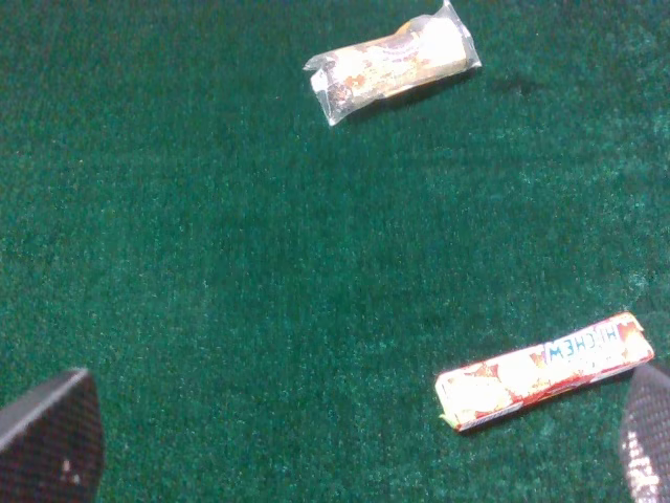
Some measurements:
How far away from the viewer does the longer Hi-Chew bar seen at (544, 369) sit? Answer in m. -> 0.358 m
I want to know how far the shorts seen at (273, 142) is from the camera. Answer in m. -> no shorts in this image
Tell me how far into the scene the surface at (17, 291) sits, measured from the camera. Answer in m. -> 0.387 m
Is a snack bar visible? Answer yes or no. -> yes
